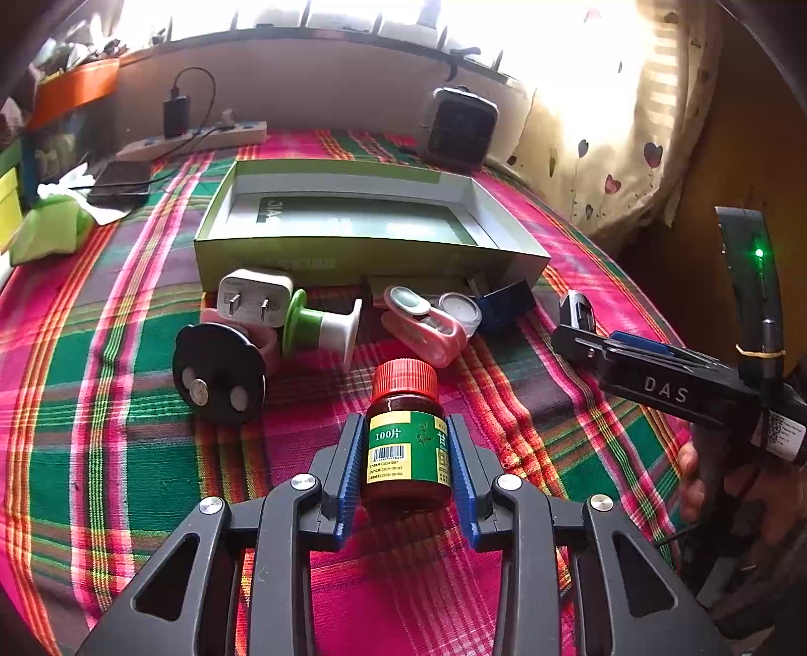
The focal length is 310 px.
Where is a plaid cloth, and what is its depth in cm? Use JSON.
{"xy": [150, 466], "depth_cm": 8.9}
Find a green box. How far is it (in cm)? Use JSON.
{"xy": [326, 222], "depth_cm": 22.9}
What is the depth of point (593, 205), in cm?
54.4
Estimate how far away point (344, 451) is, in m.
0.092
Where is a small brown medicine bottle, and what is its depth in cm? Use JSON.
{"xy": [407, 470], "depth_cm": 8.9}
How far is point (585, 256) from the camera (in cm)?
34.4
